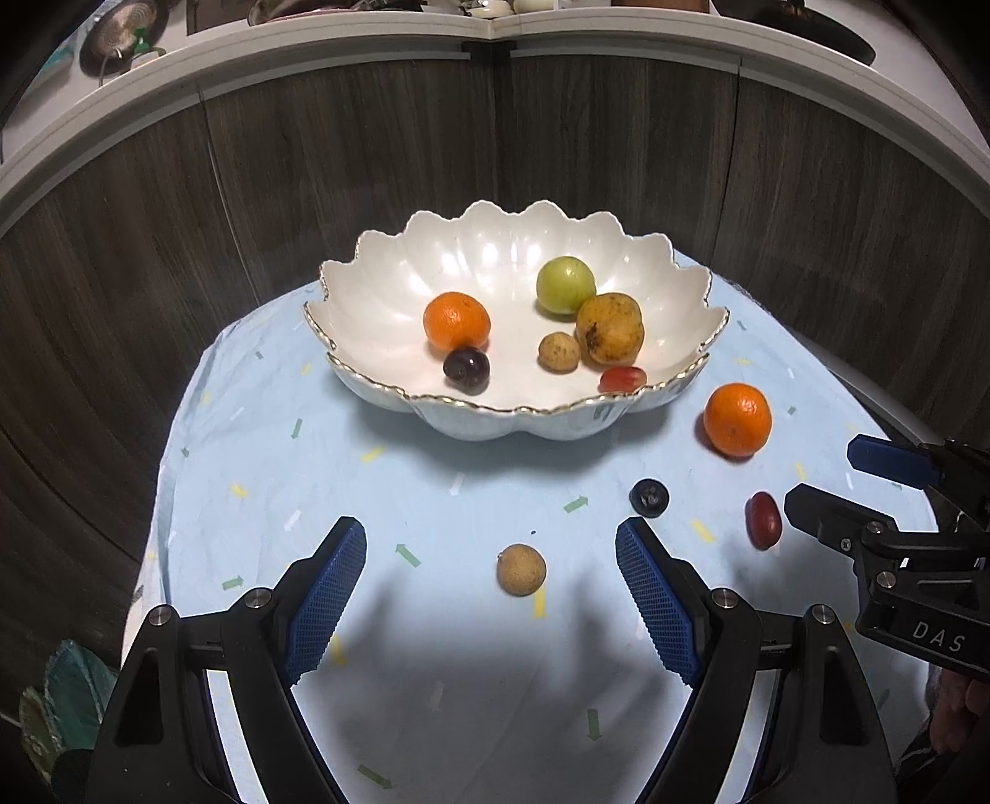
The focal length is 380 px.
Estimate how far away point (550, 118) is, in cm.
42.8
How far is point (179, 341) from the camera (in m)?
0.328
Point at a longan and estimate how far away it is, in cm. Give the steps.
Location: (521, 568)
Opposite edges: (495, 570), (547, 570)
Size in the image = 547 - 495 = 52 px
Actual size: about 2.2 cm
Depth = focal length * actual size / size in the image = 380 * 2.2 / 52 = 16.1 cm
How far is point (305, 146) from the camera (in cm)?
32.2
